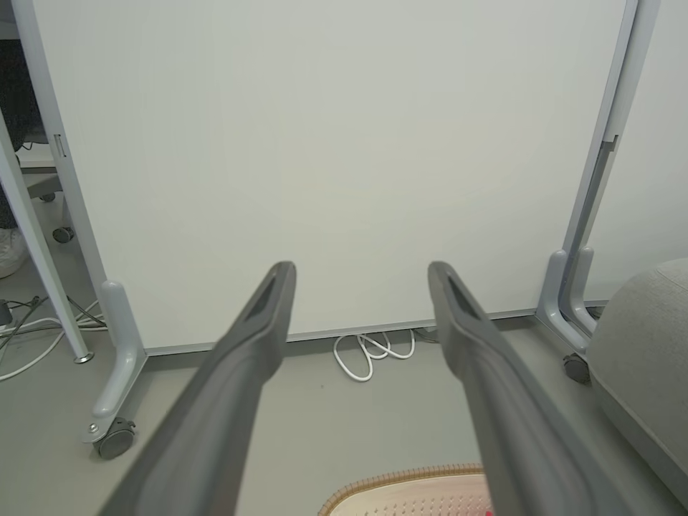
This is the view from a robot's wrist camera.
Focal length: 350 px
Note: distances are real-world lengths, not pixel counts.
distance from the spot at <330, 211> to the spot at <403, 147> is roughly 179 mm
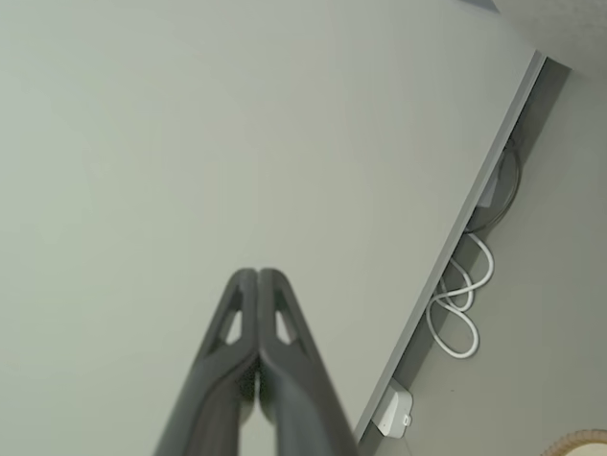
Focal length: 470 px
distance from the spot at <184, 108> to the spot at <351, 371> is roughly 531 mm
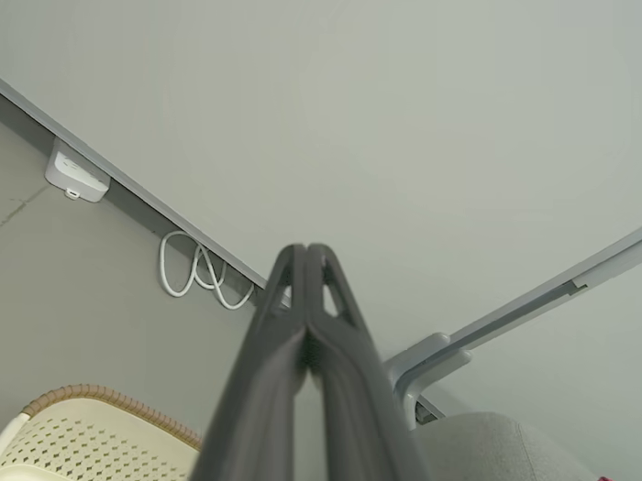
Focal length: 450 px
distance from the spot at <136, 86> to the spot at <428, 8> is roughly 415 mm
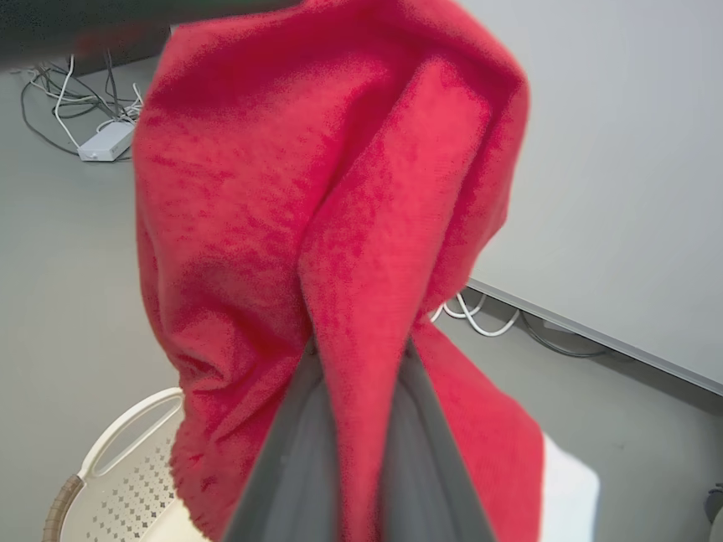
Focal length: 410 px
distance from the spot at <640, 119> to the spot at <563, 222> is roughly 154 mm
